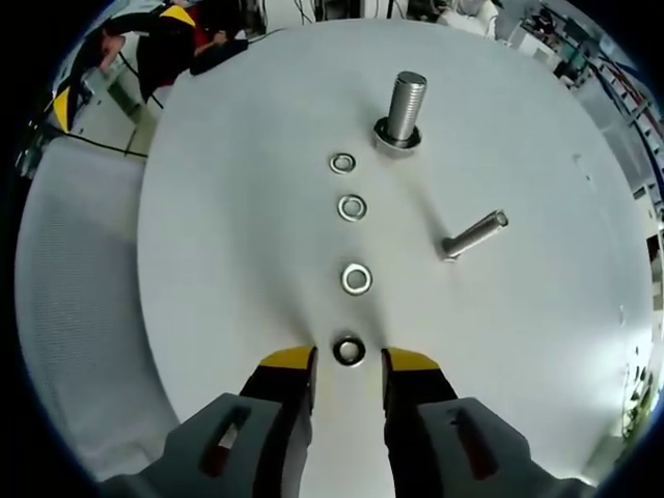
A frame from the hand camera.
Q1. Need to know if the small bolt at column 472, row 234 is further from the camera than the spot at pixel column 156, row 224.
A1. No.

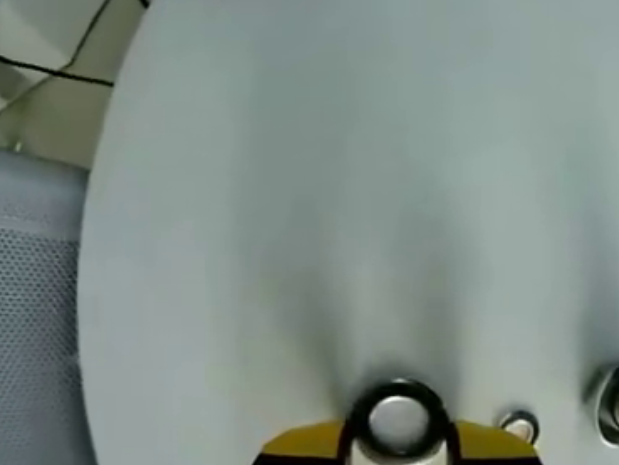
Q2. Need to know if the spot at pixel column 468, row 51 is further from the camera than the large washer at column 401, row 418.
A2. Yes.

